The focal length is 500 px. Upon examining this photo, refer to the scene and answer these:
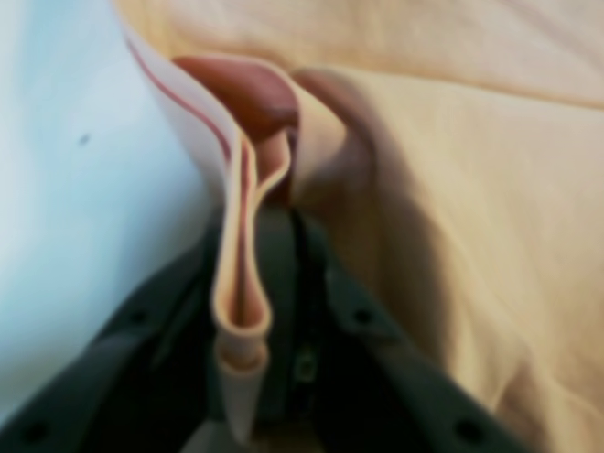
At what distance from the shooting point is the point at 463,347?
0.430ft

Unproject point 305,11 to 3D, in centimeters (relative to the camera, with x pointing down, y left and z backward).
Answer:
(-6.2, 0.0, -15.0)

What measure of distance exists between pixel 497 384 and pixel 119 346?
0.10 m

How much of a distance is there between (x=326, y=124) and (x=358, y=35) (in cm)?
3.8

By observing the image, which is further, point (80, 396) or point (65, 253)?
point (65, 253)

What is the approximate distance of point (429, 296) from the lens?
0.13 meters

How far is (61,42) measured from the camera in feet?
0.44

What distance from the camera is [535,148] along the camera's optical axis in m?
0.16

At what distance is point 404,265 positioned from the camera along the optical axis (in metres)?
0.14

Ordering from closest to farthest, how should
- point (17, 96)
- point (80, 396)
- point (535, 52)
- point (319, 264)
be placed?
point (80, 396), point (319, 264), point (17, 96), point (535, 52)

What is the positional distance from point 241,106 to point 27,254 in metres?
0.07

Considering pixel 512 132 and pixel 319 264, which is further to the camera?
pixel 512 132

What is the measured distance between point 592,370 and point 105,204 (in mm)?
148

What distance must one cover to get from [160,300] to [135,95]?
2.80 inches

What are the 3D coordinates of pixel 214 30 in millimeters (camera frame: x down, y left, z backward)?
(-54, 25, -143)

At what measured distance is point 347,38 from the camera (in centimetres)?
15.3

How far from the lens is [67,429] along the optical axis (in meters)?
0.06

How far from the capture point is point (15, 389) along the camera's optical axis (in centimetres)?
11.5

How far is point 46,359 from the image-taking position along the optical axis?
119 mm

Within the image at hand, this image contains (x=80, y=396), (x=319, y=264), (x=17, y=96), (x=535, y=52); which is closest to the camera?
(x=80, y=396)

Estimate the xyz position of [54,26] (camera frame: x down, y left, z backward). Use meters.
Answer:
(-0.054, 0.067, -0.133)

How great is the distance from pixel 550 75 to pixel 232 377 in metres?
0.14

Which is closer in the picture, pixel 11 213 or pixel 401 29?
pixel 11 213
